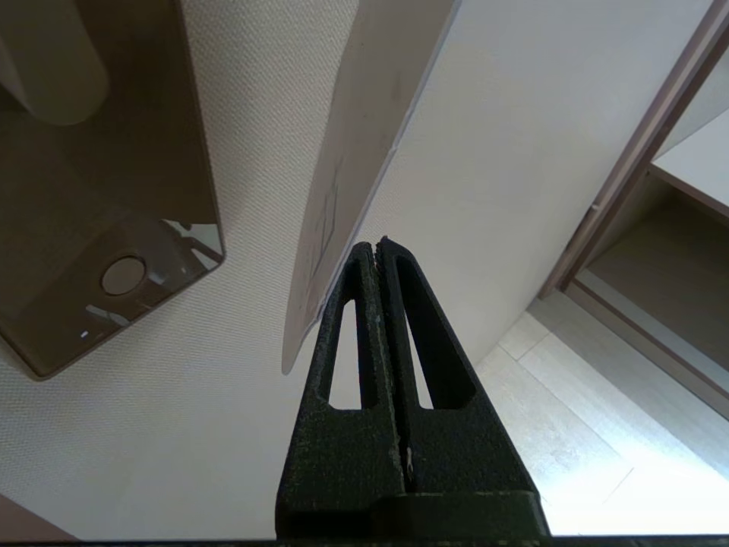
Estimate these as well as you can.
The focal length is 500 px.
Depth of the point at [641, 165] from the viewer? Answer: 0.887 metres
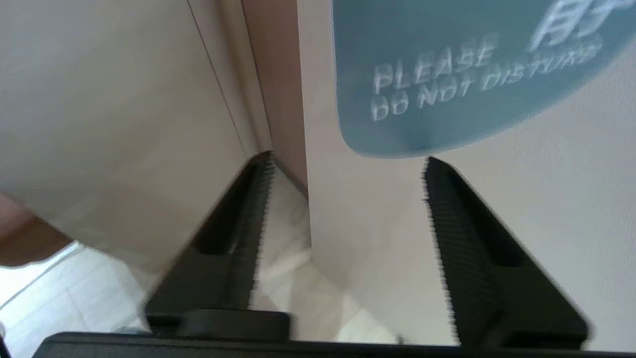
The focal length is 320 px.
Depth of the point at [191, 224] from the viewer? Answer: 0.923 metres
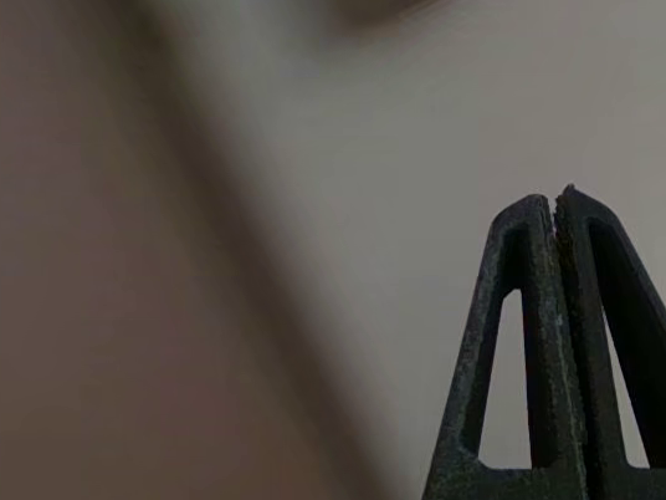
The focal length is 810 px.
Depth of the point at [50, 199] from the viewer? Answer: 0.456 metres
